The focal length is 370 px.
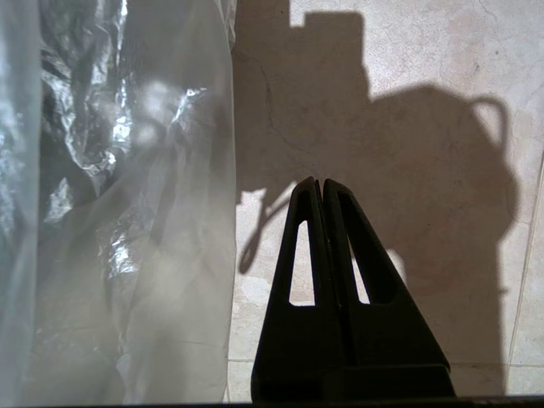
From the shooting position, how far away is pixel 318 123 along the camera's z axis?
31.6 cm

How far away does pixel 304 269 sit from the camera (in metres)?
0.35

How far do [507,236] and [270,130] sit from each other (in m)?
0.24

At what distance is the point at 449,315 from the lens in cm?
35.5

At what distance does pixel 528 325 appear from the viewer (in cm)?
34.7

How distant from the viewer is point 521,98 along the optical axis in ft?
0.94

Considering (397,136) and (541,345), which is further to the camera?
(541,345)

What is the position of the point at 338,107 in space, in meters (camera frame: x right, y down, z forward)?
(0.056, -0.082, 0.310)

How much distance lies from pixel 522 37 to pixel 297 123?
18.8 cm

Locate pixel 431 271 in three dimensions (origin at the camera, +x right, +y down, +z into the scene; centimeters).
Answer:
(15.4, 6.5, 34.4)

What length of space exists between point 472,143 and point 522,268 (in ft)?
0.44

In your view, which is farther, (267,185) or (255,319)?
(255,319)

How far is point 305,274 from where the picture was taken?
354mm

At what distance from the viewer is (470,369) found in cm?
37.1

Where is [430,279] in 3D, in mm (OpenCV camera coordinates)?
(153, 73, 346)

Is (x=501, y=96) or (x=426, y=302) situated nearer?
(x=501, y=96)

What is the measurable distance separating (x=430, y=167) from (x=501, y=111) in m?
0.07

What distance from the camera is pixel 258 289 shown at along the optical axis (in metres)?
0.37

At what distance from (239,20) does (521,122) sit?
0.810 ft

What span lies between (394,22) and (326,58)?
59mm

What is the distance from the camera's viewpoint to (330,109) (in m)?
0.31
